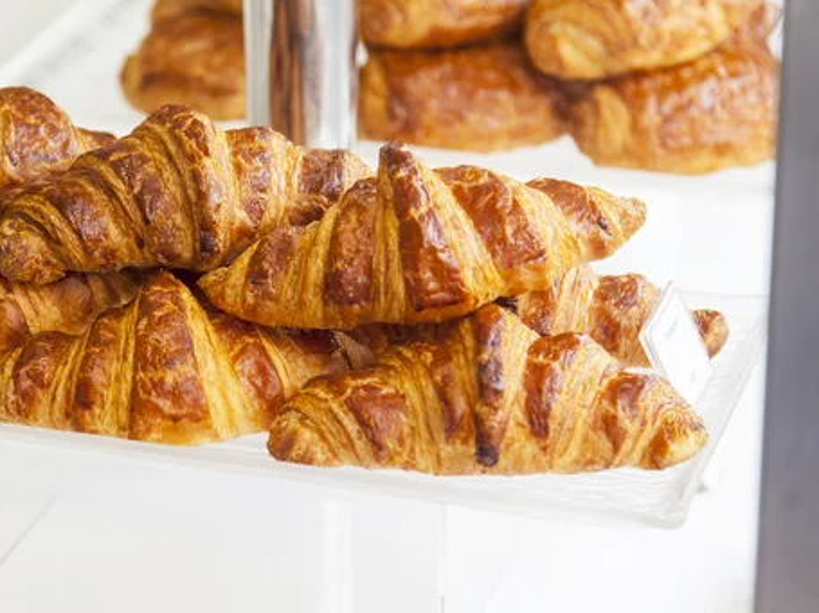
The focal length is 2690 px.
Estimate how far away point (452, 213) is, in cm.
92.0
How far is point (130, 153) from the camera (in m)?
0.962
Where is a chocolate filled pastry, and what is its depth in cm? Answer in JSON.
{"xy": [639, 9], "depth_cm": 129.2}
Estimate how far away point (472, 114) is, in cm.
132.4
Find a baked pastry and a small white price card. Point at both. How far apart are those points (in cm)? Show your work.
Baked pastry: at (420, 248), depth ~ 90.8 cm
Small white price card: at (677, 346), depth ~ 96.0 cm
Gap in the image plane ~ 10.1 cm
Depth gap = 96.0 - 90.8 = 5.2 cm
Distance = sqrt(gap in the image plane**2 + depth gap**2) = sqrt(10.1**2 + 5.2**2) = 11.4 cm
